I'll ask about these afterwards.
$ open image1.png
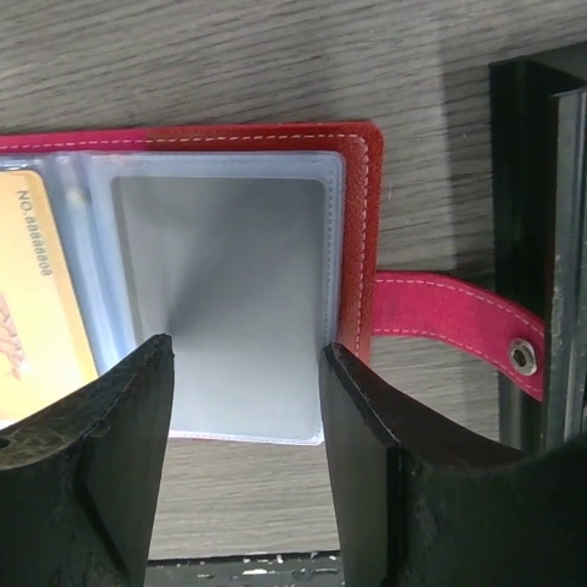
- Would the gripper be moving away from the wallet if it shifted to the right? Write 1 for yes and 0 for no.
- 1
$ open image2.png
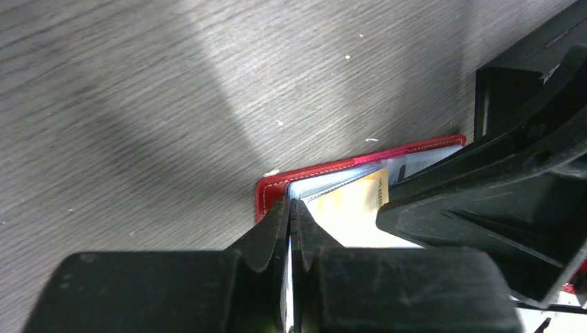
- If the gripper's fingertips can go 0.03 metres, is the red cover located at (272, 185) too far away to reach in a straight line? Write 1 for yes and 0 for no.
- 0
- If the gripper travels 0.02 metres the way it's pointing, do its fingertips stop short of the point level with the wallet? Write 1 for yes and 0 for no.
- 0
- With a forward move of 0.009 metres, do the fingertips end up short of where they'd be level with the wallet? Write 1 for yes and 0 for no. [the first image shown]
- 1
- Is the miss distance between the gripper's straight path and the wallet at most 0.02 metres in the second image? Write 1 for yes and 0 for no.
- 1
